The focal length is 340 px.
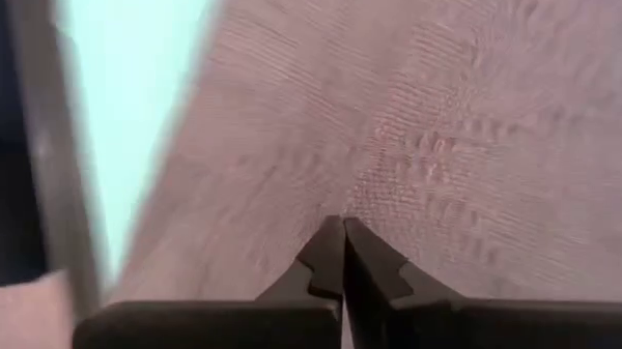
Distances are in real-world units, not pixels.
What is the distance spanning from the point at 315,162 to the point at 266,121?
0.087 ft

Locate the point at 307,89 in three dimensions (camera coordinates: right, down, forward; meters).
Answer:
(-0.002, -0.035, 0.138)

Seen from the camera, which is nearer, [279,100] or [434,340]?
[434,340]

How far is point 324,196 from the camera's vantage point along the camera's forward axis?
0.138 meters

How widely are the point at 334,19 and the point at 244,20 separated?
3.8cm

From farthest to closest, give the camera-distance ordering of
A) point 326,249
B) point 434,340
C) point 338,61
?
point 338,61, point 326,249, point 434,340

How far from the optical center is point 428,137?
5.22 inches

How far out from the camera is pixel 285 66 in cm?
13.9

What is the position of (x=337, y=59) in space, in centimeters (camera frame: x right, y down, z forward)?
(1.1, -4.7, 13.6)

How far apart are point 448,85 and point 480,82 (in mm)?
12

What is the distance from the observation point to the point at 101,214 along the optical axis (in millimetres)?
152

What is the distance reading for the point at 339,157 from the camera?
0.448 feet

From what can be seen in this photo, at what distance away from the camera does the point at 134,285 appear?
0.150 metres

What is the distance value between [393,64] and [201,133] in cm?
8.5

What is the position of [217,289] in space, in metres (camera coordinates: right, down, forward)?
(-0.041, 0.050, 0.145)

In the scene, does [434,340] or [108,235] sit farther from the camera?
[108,235]

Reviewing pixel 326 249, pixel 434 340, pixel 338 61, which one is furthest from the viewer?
pixel 338 61

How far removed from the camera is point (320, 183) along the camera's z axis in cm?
13.8

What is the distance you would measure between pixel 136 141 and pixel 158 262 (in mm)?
55

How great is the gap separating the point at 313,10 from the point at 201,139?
0.071 m

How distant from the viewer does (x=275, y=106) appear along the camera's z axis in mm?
140

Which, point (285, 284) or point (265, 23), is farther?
point (265, 23)

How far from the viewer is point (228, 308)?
0.034m
